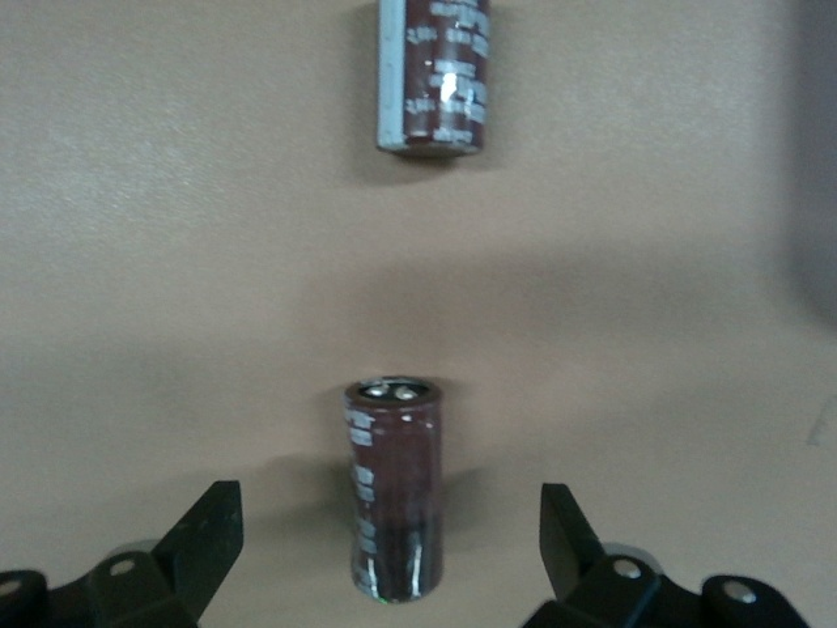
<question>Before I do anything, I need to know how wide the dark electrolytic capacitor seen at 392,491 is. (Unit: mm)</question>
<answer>25 mm wide.</answer>
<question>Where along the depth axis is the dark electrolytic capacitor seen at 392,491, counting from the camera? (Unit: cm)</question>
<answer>14.2 cm or so.</answer>
